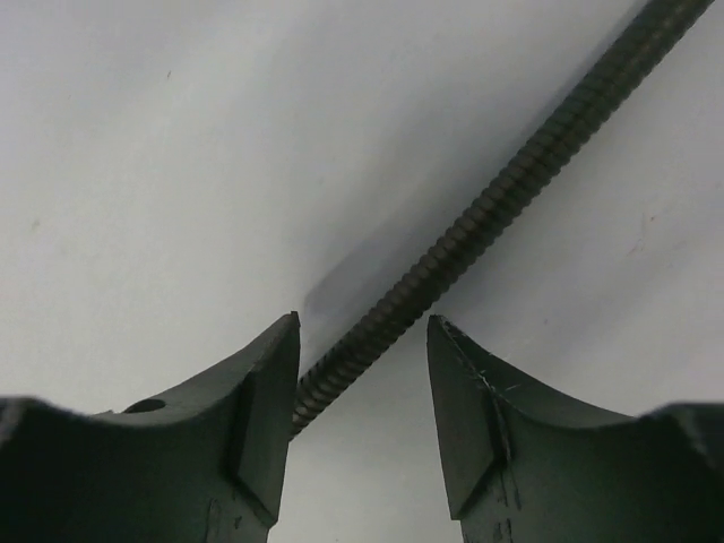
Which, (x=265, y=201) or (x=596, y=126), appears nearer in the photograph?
(x=596, y=126)

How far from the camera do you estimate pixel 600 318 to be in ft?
0.477

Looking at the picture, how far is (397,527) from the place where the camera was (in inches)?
6.63

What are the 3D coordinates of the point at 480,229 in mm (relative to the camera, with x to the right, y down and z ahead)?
(34, -14, 134)

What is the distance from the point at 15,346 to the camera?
0.177 m

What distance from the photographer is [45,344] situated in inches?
6.89

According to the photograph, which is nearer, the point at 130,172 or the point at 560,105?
the point at 560,105

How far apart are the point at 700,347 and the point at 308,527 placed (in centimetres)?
15.6

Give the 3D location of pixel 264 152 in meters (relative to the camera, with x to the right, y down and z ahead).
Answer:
(-0.035, -0.042, 0.152)

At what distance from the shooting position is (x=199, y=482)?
0.063m

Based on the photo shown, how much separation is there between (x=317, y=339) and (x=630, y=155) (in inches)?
4.70

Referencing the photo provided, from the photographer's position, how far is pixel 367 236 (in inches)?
5.97

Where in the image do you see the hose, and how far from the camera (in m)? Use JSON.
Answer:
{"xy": [488, 215], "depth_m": 0.133}

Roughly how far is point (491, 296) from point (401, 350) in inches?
1.42

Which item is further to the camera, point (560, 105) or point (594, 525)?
point (560, 105)

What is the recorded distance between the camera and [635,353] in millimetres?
146

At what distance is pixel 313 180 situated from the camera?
0.151 metres

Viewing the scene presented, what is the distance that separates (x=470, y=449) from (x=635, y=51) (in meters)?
0.114
